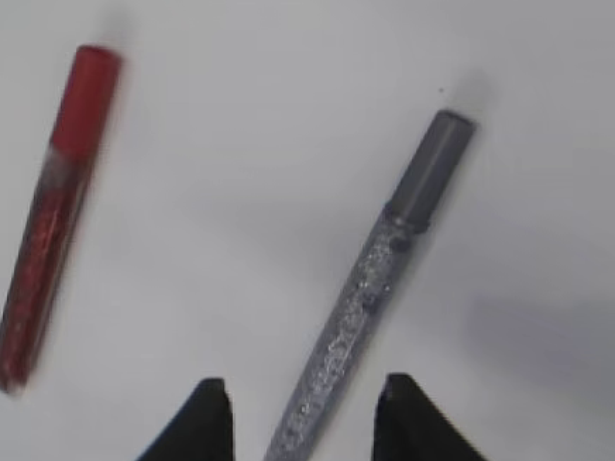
In the gripper's forward direction, the gap from the tips to the red glue pen at (55, 216) measures 11.3 centimetres.
The forward distance from the fingertips along the gripper's axis to the silver glitter glue pen at (373, 285) is 7.7 centimetres.
The sideways correction needed to align the end effector with the red glue pen at (55, 216) is 7.7 centimetres left.
To line up with the silver glitter glue pen at (373, 285), the gripper must shift right.
